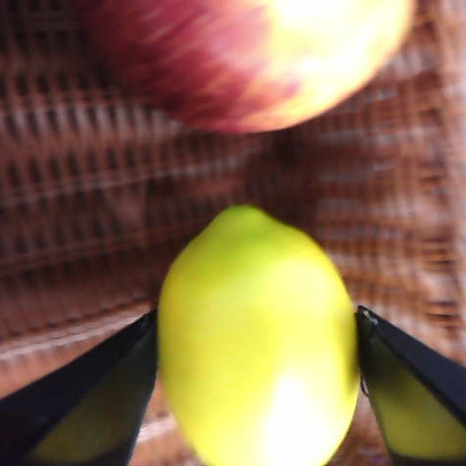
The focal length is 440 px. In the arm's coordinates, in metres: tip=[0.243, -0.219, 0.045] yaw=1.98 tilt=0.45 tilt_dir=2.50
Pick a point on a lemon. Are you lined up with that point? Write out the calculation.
Lemon: pixel (256, 340)
Where the gripper would land: (258, 322)
Gap right in the picture ~ -0.012 m
Gap up in the picture ~ 0.006 m, ignoring height (the point only appears below the landing spot because of the viewpoint)
Picture right, in the arm's axes = (cos(yaw), sin(yaw)) = (cos(1.98), sin(1.98)) = (-0.398, 0.917)
Picture up, in the arm's axes = (-sin(yaw), cos(yaw)) = (-0.917, -0.398)
Move = gap right * picture right + gap up * picture up = -0.012 * (-0.398, 0.917) + 0.006 * (-0.917, -0.398) = (-0.001, -0.013) m
Goal = tip + move = (0.243, -0.219) + (-0.001, -0.013) = (0.242, -0.232) m
Distance to move = sqrt((-0.001)**2 + (-0.013)**2) = 0.013 m
Lined up (within 0.02 m)? 0.013 < 0.02, so yes
